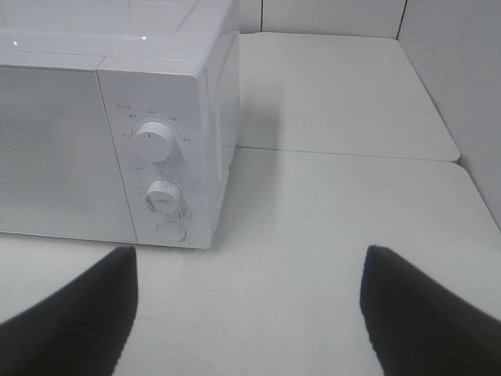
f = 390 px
**Question:** Suppose a camera move to centre the knob at (155, 139) is too small. Which side of centre will the knob at (155, 139) still be on, left or right?
**Answer:** Left

**Question:** Which way does the knob at (155, 139) travel if it's shoved outward, away from the photo's middle, right or left?
**Answer:** Left

